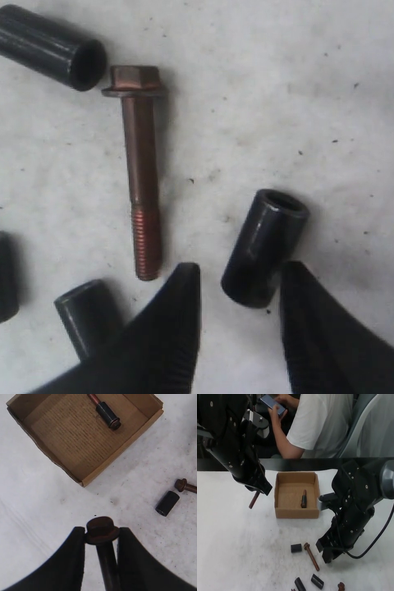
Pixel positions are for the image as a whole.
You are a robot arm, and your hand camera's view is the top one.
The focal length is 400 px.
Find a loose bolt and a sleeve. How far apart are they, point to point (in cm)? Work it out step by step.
Loose bolt: pixel (140, 172), depth ~ 13.1 cm
Sleeve: pixel (267, 238), depth ~ 12.0 cm
Gap across the image ~ 4.5 cm
Depth gap = 13.1 - 12.0 = 1.1 cm
Straight-line distance = sqrt(gap across the image**2 + depth gap**2) = sqrt(4.5**2 + 1.1**2) = 4.6 cm
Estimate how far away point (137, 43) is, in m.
0.13
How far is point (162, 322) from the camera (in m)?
0.08
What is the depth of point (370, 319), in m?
0.13
